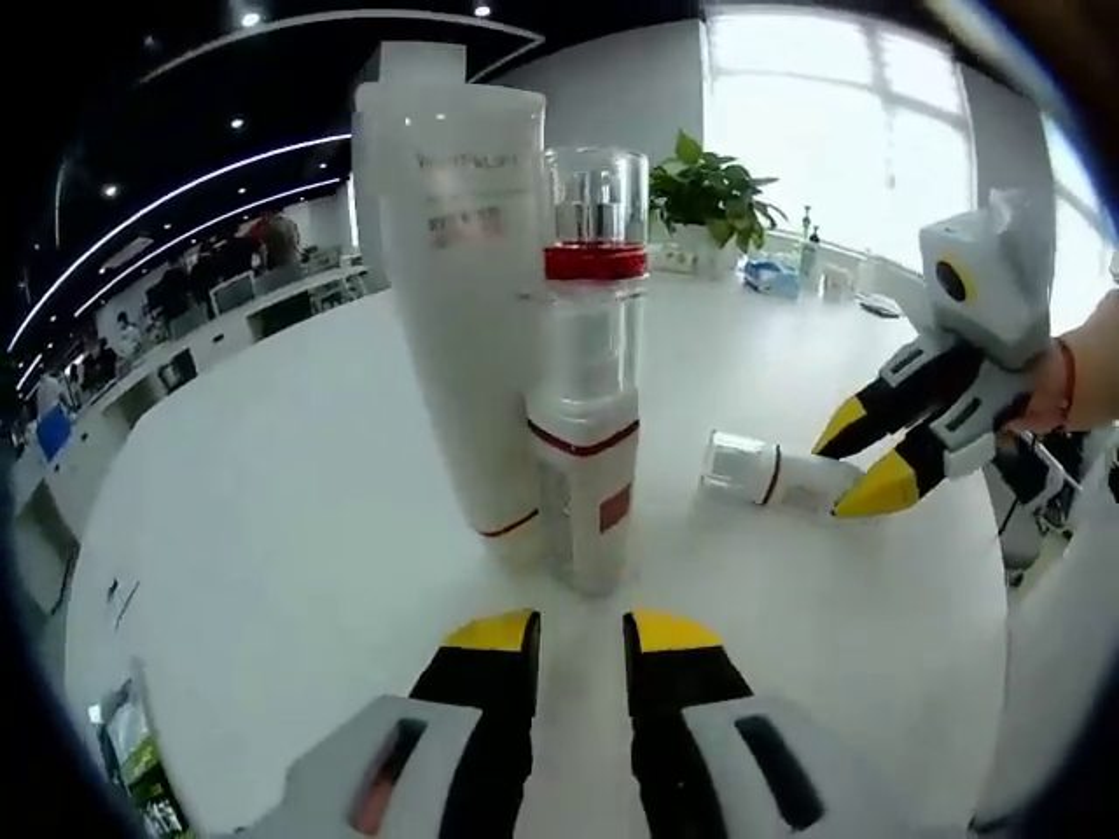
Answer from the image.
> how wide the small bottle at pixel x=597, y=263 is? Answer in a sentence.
To fit around the small bottle at pixel x=597, y=263, the fingers should spread 2.7 cm.
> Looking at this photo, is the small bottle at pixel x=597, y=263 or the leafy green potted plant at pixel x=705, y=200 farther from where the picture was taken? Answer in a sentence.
Ranking the small bottle at pixel x=597, y=263 and the leafy green potted plant at pixel x=705, y=200 by depth, the farther comes out as the leafy green potted plant.
